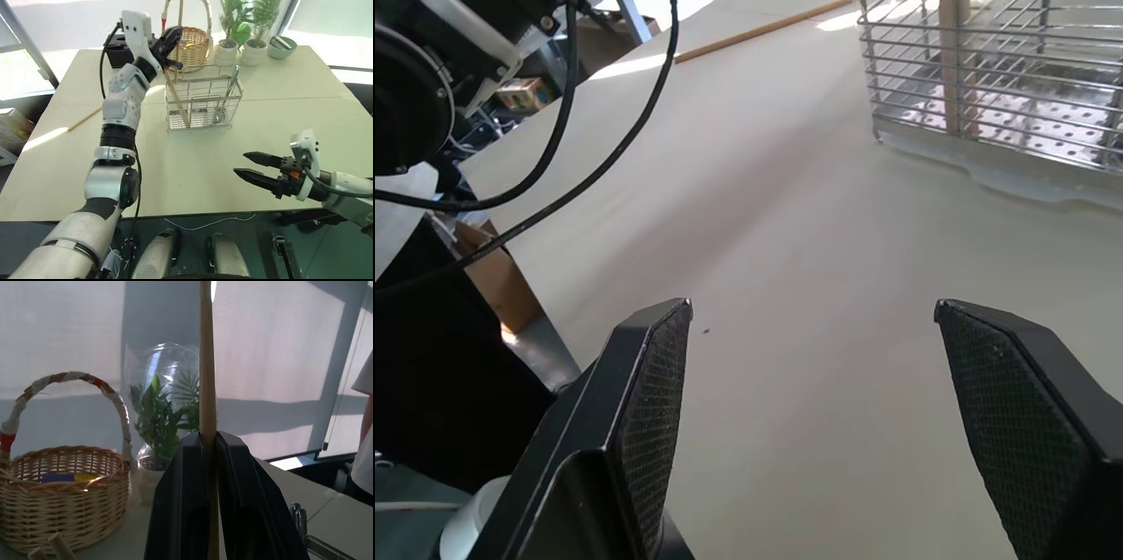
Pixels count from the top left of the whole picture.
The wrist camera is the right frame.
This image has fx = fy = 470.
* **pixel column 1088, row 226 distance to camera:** 9 in
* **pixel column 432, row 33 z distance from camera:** 9 in
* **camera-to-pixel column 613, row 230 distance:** 15 in
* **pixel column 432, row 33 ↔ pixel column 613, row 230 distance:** 7 in
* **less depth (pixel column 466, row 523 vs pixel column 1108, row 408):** pixel column 1108, row 408
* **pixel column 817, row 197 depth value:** 13 in
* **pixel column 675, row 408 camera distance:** 3 in
